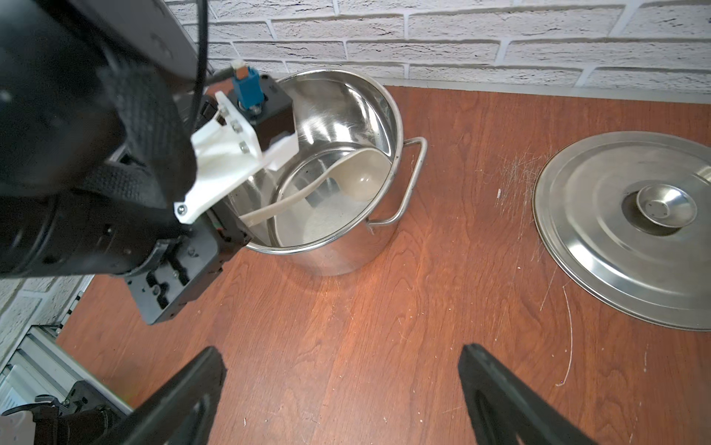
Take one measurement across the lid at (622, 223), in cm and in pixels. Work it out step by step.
True size ≈ 25.3 cm
Edge pixels: (622, 132), (622, 310)
Size in pixels = 310 - 132 = 178 px
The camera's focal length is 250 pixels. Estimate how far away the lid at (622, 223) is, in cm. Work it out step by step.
Depth = focal length * true size / size in pixels = 250 * 25.3 / 178 = 35.5 cm
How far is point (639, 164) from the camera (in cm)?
35.6
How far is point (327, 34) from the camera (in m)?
0.506
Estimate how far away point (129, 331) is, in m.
0.462
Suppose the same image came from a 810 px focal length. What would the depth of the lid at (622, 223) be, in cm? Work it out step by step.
Depth = focal length * true size / size in pixels = 810 * 25.3 / 178 = 115.1 cm
